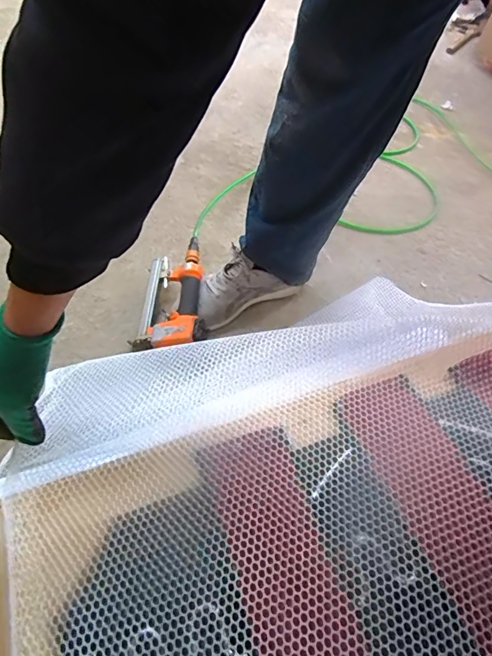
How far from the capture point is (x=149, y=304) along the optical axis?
2.650 feet

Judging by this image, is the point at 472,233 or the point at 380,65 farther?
the point at 472,233

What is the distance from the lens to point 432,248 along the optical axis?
1.001m

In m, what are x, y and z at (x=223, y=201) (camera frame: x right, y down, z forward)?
(-0.053, -0.296, 1.021)

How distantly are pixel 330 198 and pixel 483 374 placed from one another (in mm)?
319

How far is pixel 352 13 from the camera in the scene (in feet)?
1.371

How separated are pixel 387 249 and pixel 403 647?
0.805 metres

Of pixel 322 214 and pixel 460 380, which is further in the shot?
pixel 322 214

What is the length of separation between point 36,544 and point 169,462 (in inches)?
5.12

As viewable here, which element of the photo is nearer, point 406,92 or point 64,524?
point 64,524

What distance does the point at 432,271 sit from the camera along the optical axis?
3.122 feet

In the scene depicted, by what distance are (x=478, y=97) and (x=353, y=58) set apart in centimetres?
134.8

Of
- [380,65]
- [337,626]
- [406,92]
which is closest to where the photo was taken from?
[337,626]

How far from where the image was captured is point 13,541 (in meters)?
0.409

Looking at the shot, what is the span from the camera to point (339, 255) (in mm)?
969

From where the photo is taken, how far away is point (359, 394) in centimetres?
48.5

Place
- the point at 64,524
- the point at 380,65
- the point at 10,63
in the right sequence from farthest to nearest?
the point at 380,65 > the point at 64,524 > the point at 10,63

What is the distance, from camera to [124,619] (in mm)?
367

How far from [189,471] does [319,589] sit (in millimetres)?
154

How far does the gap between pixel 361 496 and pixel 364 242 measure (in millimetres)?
705

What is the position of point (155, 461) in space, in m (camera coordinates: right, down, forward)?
(-0.089, 0.131, 0.446)

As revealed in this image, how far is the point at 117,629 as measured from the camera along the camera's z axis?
36.3 centimetres

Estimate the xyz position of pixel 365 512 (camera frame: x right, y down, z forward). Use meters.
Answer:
(0.110, 0.167, 0.403)
